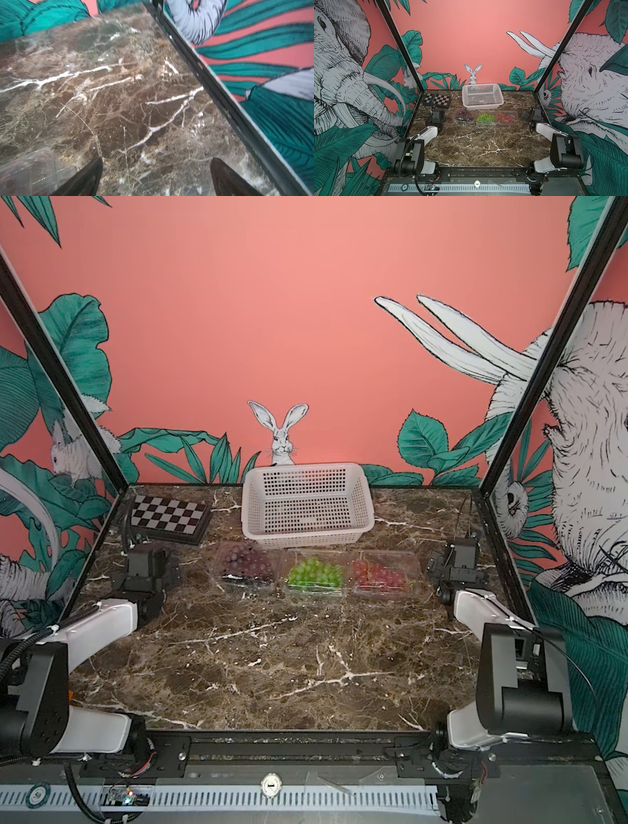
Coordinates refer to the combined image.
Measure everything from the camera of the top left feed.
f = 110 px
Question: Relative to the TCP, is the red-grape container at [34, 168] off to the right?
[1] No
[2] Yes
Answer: 1

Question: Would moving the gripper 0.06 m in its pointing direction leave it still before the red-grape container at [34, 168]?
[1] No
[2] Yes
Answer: 1

